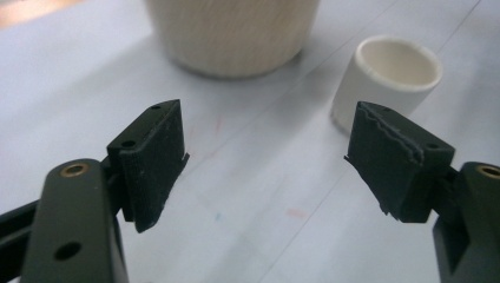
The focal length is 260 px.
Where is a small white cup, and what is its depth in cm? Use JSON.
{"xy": [388, 71], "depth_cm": 22.1}
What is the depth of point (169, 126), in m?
0.10
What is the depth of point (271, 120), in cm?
23.9
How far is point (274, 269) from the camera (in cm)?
16.6
